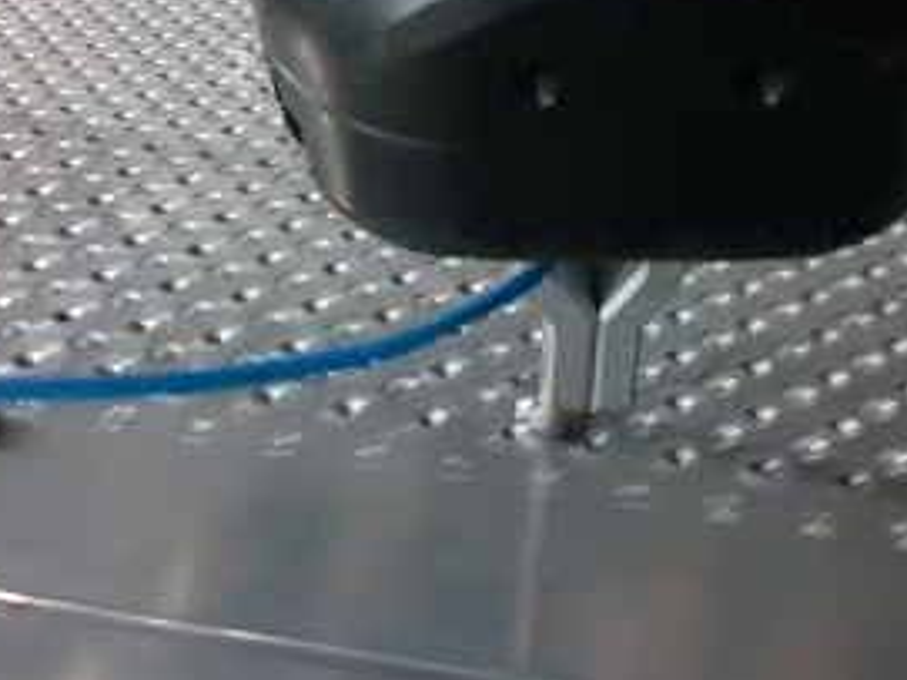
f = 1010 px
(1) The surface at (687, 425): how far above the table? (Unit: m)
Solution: 0.00m.
